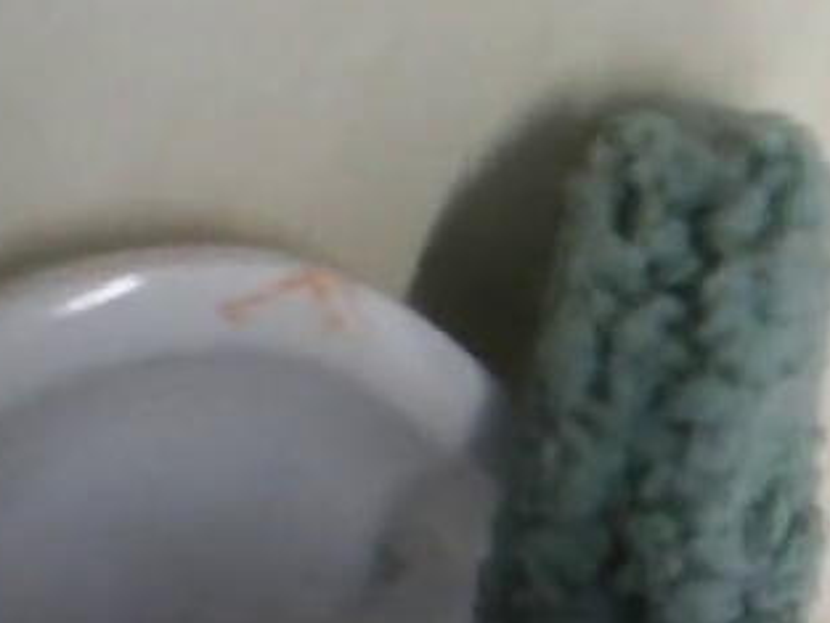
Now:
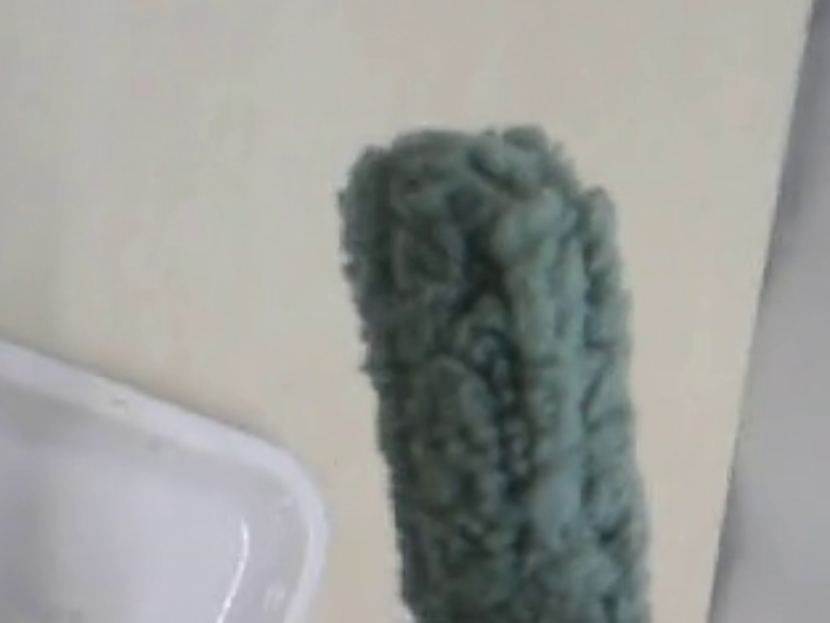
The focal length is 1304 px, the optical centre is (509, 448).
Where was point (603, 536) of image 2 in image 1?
moved
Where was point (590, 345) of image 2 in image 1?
moved
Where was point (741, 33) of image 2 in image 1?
out of view
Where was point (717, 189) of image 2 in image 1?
out of view
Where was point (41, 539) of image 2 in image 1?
out of view
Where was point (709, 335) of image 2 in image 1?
out of view
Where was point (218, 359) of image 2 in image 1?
out of view
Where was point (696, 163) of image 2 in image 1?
out of view
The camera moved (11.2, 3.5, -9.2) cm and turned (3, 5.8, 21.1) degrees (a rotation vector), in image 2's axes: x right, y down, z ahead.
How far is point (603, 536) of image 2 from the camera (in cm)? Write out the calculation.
In image 1: it moved, so can't triangulate
Estimated depth ≈ 12.0 cm
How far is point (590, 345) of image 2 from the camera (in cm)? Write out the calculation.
In image 1: it moved, so can't triangulate
Estimated depth ≈ 11.8 cm
